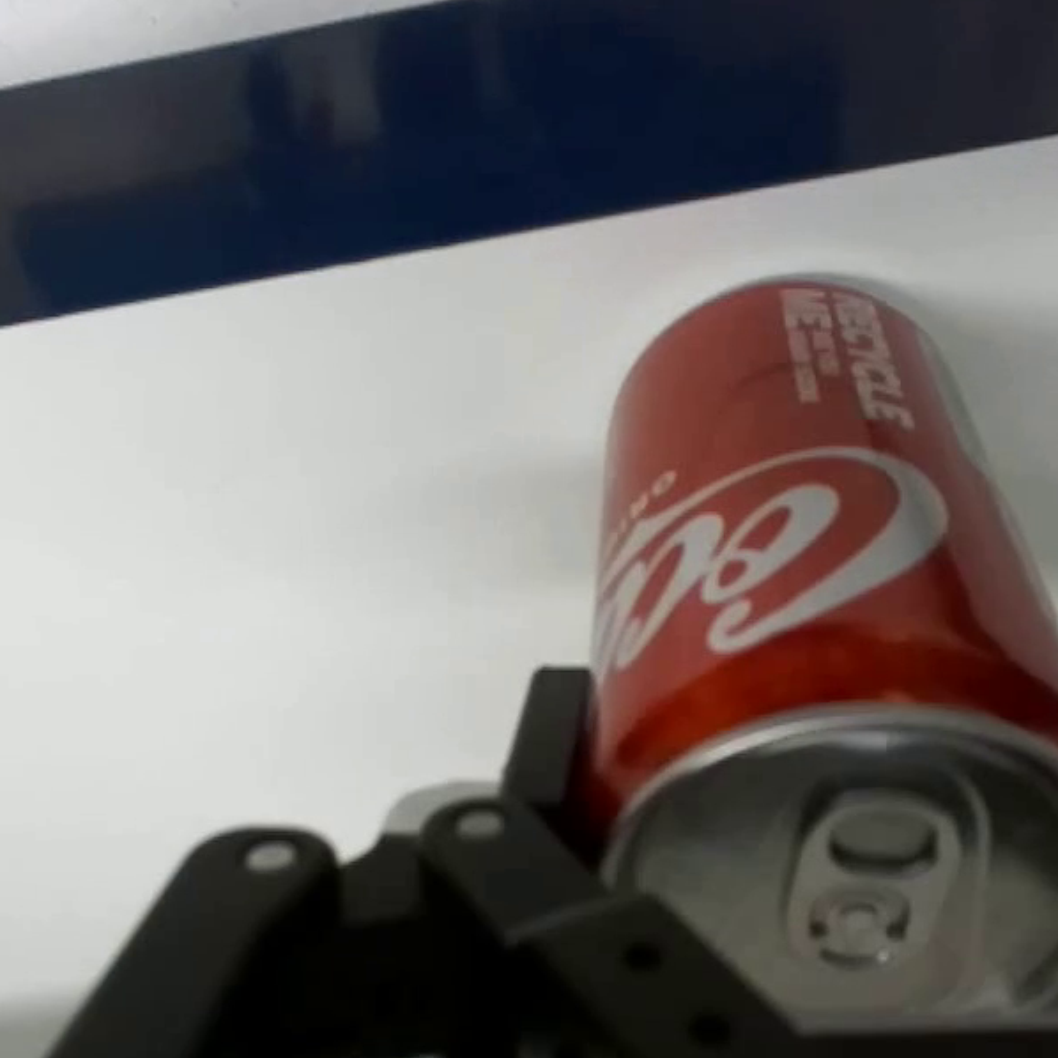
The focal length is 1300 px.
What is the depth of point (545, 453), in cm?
21.9
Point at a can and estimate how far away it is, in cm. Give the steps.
Location: (848, 759)
Opposite edges: (594, 702), (1056, 620)
Apparent size = sqrt((1056 - 594)^2 + (702 - 620)^2) = 469 px
Real size ≈ 5.0 cm
Depth = focal length * real size / apparent size = 1300 * 5.0 / 469 = 13.9 cm
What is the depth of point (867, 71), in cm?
19.9
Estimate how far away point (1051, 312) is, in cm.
20.6
